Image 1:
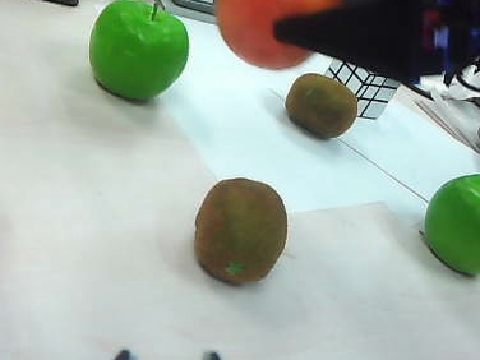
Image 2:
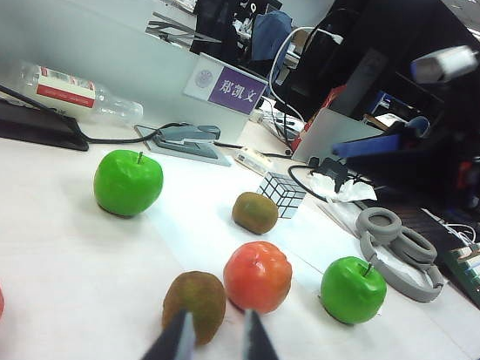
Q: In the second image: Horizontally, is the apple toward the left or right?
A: right
